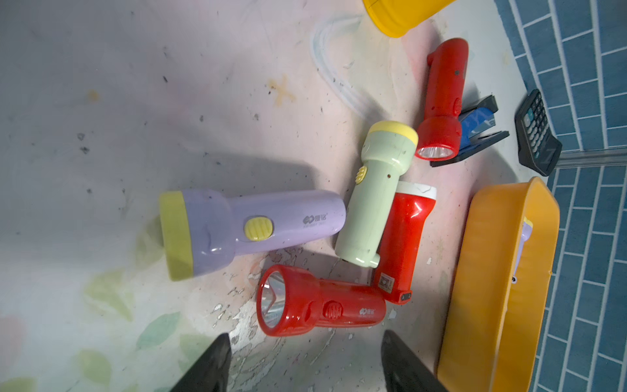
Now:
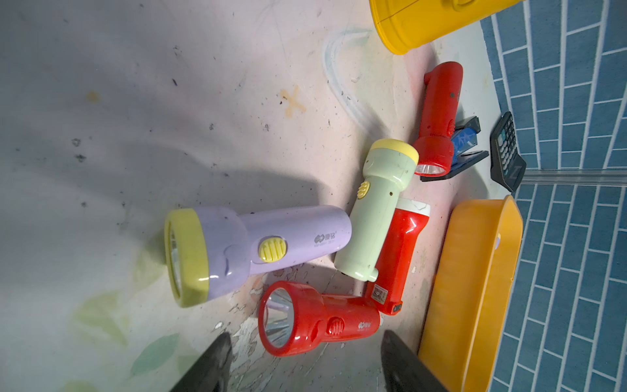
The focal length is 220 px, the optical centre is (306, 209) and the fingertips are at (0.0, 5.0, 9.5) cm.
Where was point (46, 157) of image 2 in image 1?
[55, 150]
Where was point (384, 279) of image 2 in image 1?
[390, 267]
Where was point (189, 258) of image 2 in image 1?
[172, 232]
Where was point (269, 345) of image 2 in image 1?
[265, 326]
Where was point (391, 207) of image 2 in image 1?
[390, 190]
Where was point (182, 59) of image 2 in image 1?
[171, 57]
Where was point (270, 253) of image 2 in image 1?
[255, 231]
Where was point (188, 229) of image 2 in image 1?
[173, 207]
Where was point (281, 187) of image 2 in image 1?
[274, 175]
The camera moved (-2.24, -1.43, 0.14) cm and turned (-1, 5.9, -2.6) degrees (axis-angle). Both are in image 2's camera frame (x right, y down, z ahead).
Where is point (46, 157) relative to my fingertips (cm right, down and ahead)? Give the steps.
Match in image 1: (55, 150)
Lens distortion: small
Corrected for the turn = (55, 150) rotated by (1, -5.9, 2.6) degrees = (-2, 124)
Shift in x = -2 - 46 = -48 px
Pixels from centre = -2 - 306 = -308 px
Depth = (focal length * move right - pixels from centre * move ahead) / shift = (220 * (-2.24) - (-308) * 0.14) / (-48) = (-492.8 - (-43.12)) / (-48) = -449.68 / (-48) = 9.4 cm
Right of the camera = (x - centre x) * depth / focal length = (46 - 306) * 9.4 / 220 = -11.1 cm
Down from the camera = (y - centre y) * depth / focal length = (157 - 209) * 9.4 / 220 = -2.2 cm
Offset = (right, down, depth) - fingertips = (-11.1, -2.2, 9.4) - (0.0, 5.0, 9.5) = (-11.1, -7.2, -0.1) cm
Between the fingers? no
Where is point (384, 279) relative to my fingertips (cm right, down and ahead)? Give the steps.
Match in image 1: (390, 267)
Lens distortion: small
Corrected for the turn = (390, 267) rotated by (1, -5.9, 2.6) degrees = (362, 264)
Shift in x = 362 - 384 = -22 px
Pixels from centre = 362 - 306 = 56 px
Depth = (focal length * move right - pixels from centre * move ahead) / shift = (220 * (-2.24) - 56 * 0.14) / (-22) = (-492.8 - 7.84) / (-22) = -500.64 / (-22) = 22.8 cm
Right of the camera ≈ 8.1 cm
Down from the camera ≈ 6.8 cm
Offset = (right, down, depth) - fingertips = (8.1, 6.8, 22.8) - (0.0, 5.0, 9.5) = (8.1, 1.8, 13.3) cm
Between the fingers? no
